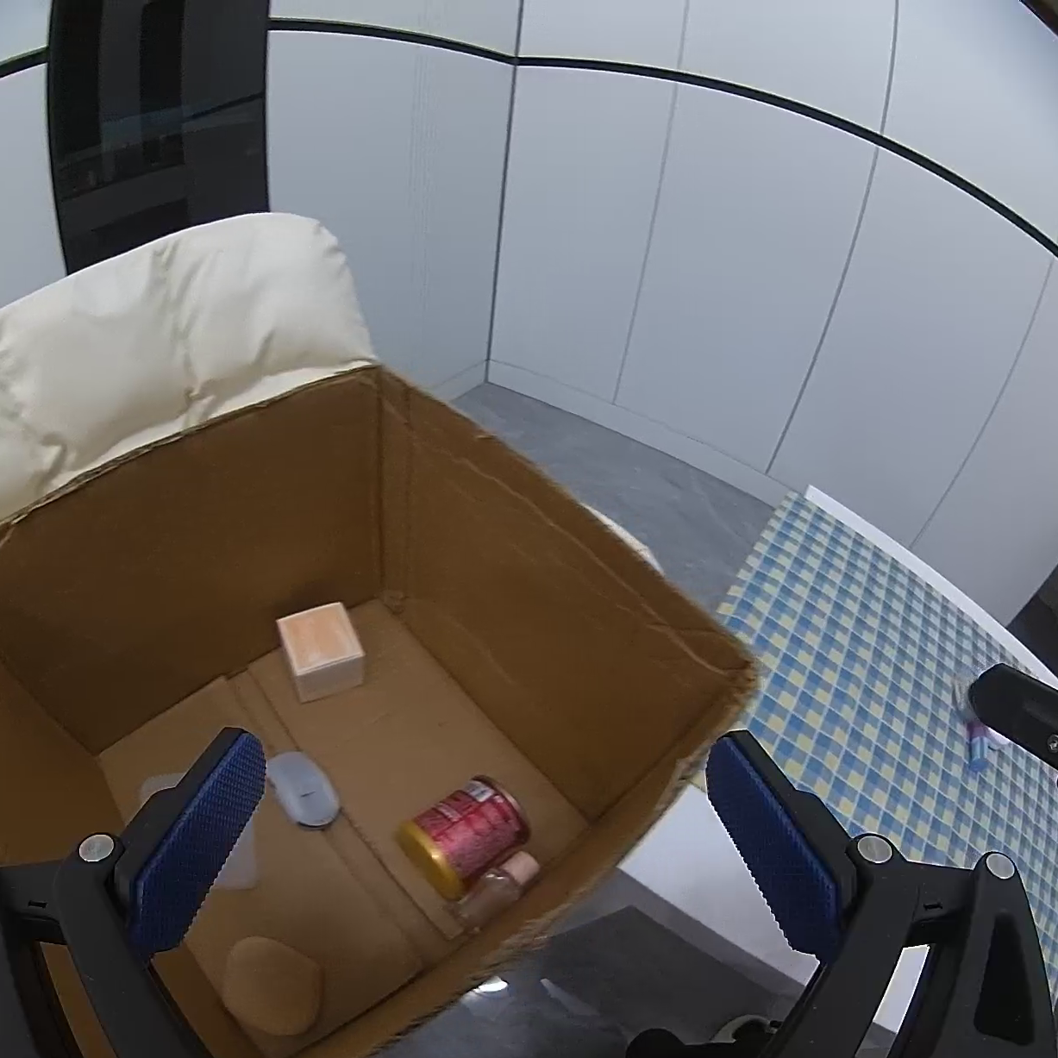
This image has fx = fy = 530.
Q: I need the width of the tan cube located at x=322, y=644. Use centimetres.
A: 5.3 centimetres
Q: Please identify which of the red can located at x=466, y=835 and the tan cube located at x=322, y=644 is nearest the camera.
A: the red can
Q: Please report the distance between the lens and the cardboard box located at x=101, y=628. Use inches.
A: 10.4 inches
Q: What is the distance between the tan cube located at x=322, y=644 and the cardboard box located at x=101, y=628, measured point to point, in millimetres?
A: 155 millimetres
